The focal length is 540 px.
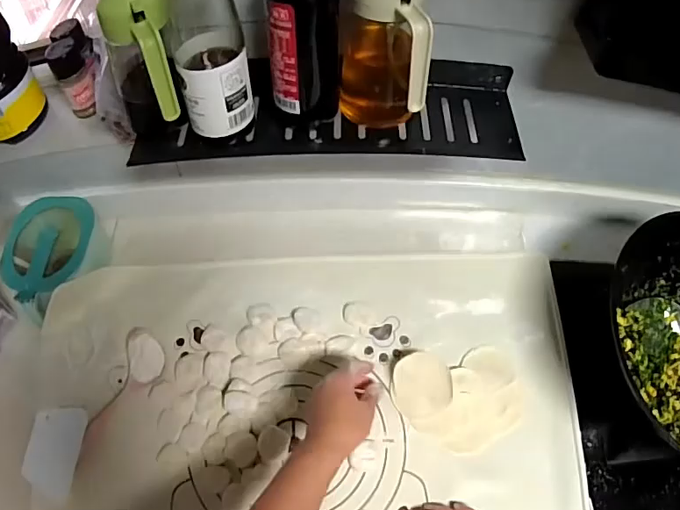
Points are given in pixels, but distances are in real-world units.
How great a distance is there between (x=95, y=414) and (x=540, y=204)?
66.6cm

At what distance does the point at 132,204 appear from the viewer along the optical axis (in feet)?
2.456

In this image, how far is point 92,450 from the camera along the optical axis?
23.40 inches

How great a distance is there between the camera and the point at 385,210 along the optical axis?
738mm

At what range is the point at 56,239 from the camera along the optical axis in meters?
0.655

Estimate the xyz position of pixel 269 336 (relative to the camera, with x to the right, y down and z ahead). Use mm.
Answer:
(-87, 100, 662)

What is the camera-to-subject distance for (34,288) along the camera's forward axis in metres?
0.620

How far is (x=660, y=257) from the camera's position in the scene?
0.609 metres

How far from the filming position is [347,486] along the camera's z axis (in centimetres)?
58.4

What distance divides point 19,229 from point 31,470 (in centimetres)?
32.3

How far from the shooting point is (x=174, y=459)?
59.3cm

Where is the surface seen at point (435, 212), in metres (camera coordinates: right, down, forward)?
(0.131, -0.061, 0.741)

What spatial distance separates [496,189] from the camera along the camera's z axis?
28.75 inches

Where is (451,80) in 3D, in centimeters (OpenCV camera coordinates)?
(11.9, -19.8, 57.3)
